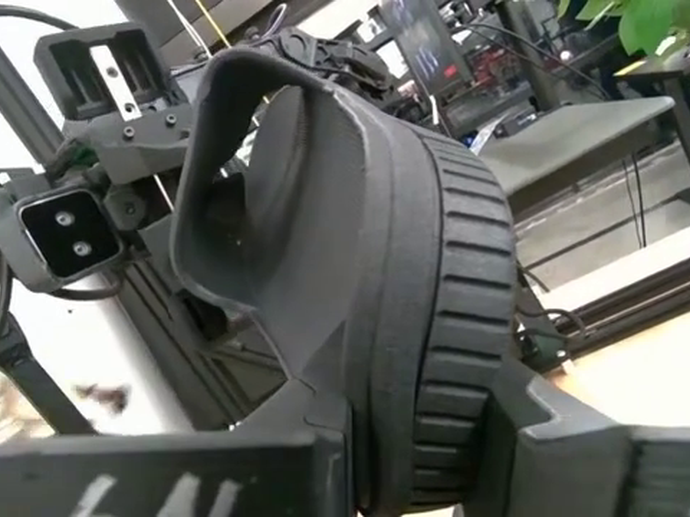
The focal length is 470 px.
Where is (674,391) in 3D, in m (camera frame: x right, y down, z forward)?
(0.313, 0.126, 0.425)

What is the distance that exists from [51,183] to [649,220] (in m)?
2.903

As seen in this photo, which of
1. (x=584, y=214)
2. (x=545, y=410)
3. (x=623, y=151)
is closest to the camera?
(x=545, y=410)

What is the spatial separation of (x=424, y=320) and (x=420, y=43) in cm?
102.3

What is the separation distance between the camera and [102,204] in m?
0.240

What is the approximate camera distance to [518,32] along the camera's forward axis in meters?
1.159

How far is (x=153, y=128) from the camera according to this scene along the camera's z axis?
22.9 cm

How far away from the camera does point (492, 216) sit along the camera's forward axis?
76 mm

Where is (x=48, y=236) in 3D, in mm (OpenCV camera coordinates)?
(-146, -11, 232)

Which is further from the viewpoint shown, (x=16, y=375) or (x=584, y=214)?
(x=584, y=214)

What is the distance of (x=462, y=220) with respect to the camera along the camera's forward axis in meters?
0.075

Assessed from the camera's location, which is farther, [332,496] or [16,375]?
[16,375]

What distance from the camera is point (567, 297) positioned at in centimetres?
64.4

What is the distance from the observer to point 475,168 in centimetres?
8.3

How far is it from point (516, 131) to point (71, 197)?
3.947 feet

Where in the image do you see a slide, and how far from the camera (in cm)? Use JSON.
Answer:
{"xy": [367, 287], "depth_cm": 7.1}

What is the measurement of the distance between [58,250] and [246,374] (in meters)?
0.436

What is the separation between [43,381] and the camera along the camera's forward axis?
0.688m
